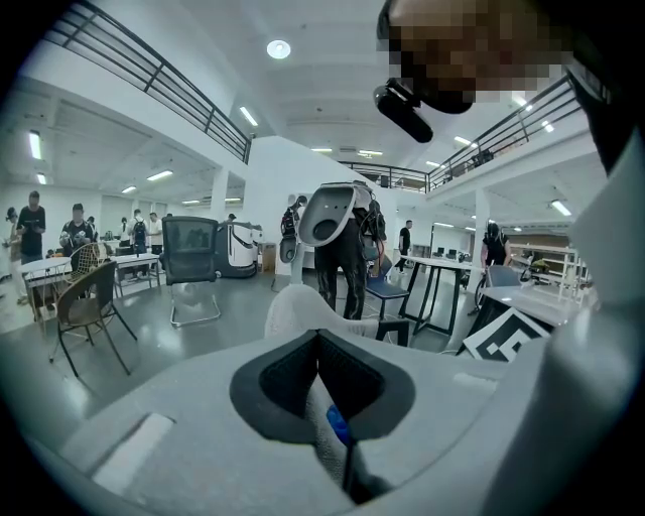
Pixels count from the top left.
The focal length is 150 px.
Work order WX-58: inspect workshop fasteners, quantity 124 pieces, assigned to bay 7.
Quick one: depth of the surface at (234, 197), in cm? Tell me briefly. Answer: Close to 561 centimeters.
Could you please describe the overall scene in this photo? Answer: The photo shows a bright, spacious indoor workspace with white walls, ceiling lights and an upper level edged by railings. Several people stand around the room among tables, chairs and equipment. A dark gripper on a pale surface fills the foreground, and a person with a blurred face leans in at the top right.
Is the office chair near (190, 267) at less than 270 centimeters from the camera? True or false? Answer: true
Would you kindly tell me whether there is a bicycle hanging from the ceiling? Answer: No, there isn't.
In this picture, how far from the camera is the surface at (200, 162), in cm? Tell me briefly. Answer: About 291 centimeters from the camera.
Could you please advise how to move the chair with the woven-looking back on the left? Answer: Lift it by its frame.
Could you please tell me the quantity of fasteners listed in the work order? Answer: The work order lists 124 pieces.
